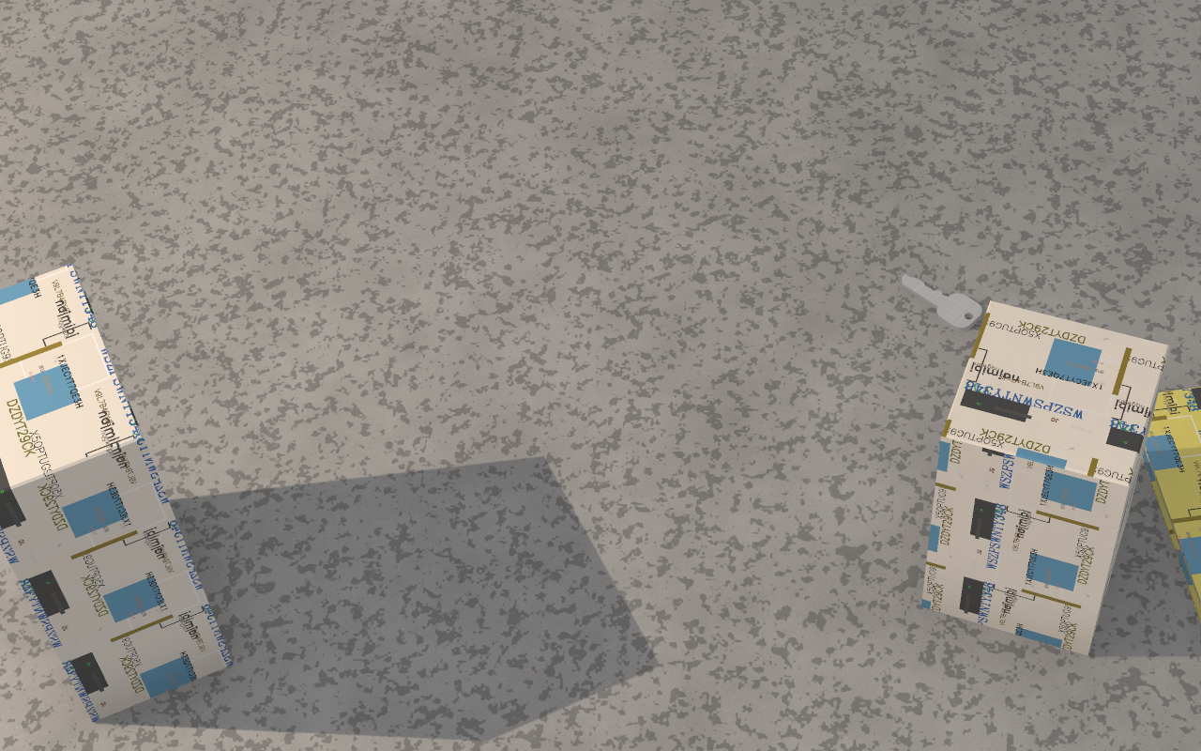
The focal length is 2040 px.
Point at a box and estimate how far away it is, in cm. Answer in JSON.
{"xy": [1039, 474], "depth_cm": 76.5}
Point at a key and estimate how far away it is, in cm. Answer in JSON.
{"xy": [946, 305], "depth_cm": 96.4}
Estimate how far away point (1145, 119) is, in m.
1.036
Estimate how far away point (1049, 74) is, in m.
1.060
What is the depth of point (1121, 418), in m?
0.769
